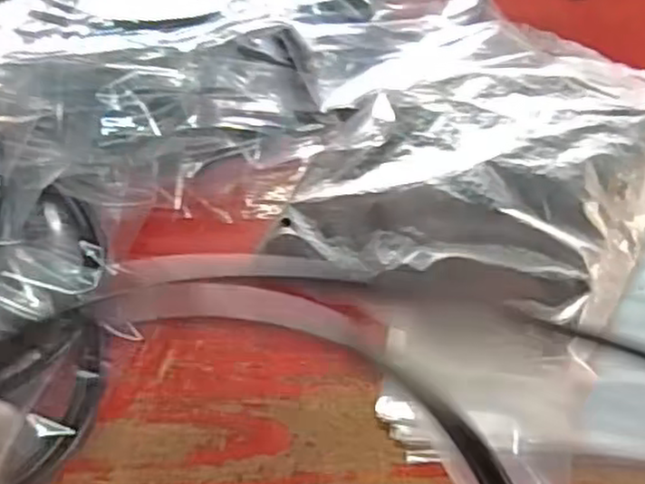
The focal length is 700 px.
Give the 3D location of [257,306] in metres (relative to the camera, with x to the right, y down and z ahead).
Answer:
(-0.047, 0.050, 0.555)

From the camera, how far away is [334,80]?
2.069ft

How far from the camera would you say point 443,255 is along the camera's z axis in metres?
0.514

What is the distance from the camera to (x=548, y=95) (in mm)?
604

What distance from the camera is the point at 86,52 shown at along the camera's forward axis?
58.1 cm

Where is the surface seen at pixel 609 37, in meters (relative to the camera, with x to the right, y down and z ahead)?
(0.314, -0.223, 0.730)

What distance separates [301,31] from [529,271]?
1.010 feet

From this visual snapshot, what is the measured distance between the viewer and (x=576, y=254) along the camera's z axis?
498 millimetres

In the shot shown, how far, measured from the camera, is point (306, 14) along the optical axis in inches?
26.17

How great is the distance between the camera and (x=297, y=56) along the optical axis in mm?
635

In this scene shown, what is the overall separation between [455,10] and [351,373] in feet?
1.274

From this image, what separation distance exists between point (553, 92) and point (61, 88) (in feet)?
1.346

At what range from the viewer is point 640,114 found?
0.585 meters

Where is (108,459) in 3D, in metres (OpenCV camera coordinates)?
(-0.142, 0.148, 0.500)

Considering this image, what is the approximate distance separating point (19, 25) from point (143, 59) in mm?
98

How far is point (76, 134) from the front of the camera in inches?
23.08
